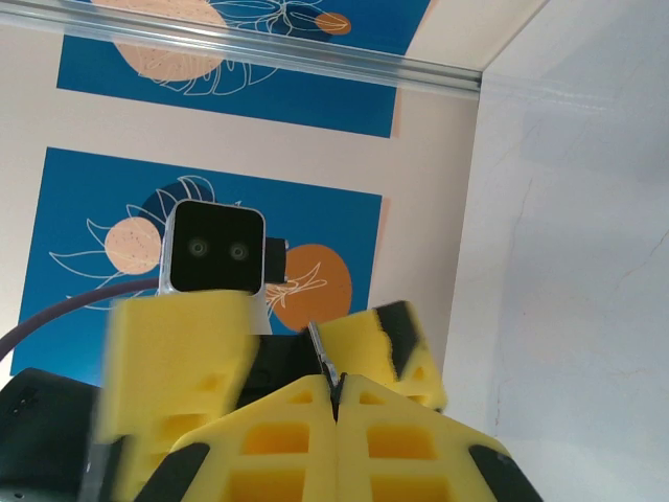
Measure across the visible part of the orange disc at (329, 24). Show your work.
Real size ≈ 5.8 cm
Opposite edges: (316, 24), (350, 24)
Size in the image = 350 - 316 = 34 px
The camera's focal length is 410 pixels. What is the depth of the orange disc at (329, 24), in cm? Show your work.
Depth = focal length · real size / size in the image = 410 · 5.8 / 34 = 69.9 cm
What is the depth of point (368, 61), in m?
0.75
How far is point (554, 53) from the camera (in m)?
0.47
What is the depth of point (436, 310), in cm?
75.5
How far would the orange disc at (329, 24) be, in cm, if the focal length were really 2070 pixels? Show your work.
Depth = focal length · real size / size in the image = 2070 · 5.8 / 34 = 353.1 cm
